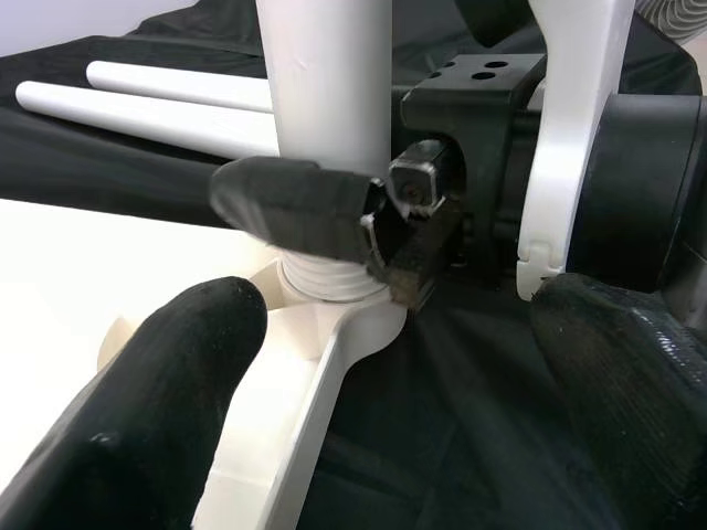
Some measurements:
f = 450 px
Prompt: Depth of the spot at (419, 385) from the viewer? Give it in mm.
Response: 170mm

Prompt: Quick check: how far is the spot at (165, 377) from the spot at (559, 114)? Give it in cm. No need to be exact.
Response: 9cm

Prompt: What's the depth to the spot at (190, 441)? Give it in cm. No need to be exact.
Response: 6cm

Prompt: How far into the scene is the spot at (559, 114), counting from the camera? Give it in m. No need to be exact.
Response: 0.09m

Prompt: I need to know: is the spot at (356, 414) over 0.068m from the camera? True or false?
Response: true

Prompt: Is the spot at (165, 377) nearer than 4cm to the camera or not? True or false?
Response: false

